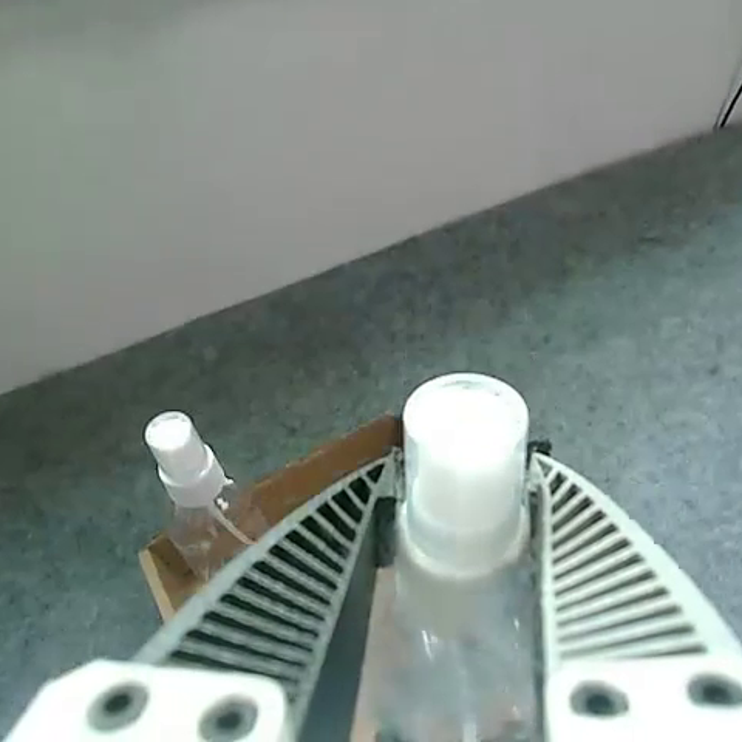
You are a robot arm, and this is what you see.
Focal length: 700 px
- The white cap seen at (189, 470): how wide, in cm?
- About 2 cm.
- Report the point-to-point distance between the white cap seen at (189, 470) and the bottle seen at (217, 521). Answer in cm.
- ~4 cm
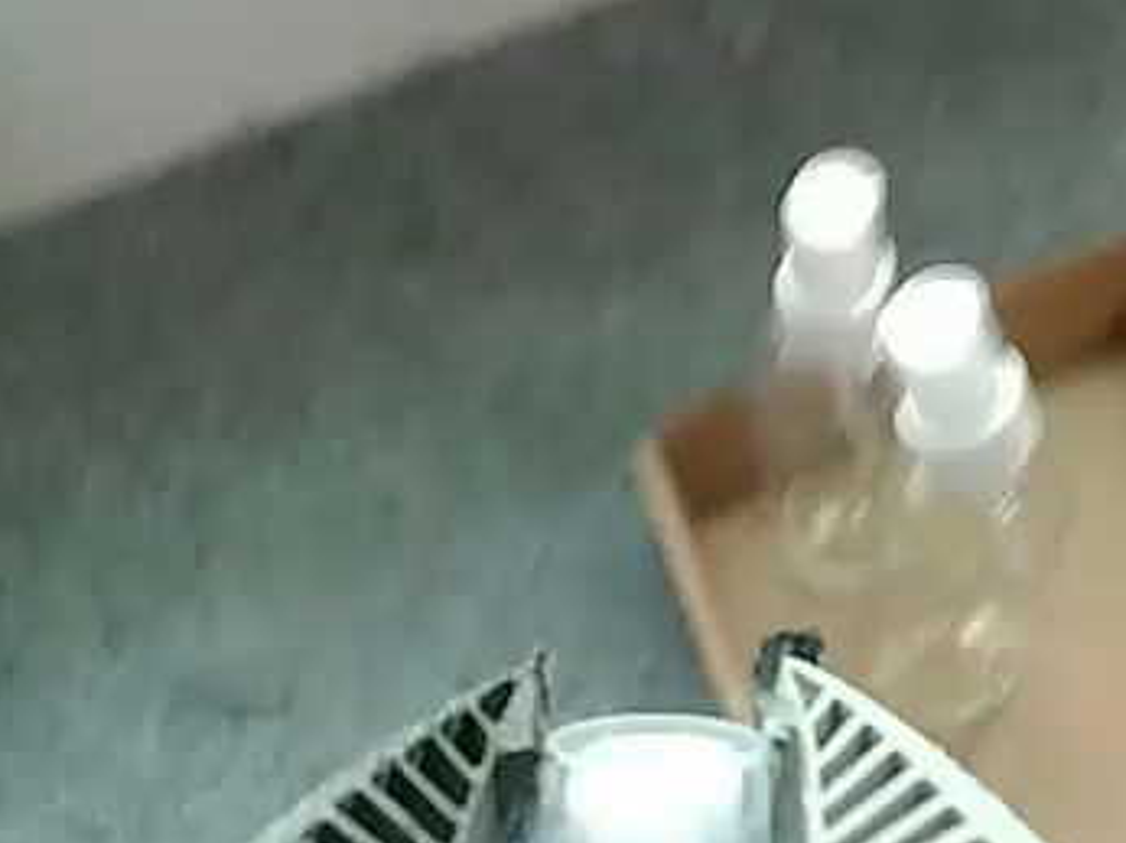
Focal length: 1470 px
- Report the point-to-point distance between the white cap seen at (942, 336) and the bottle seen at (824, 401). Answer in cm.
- ~6 cm
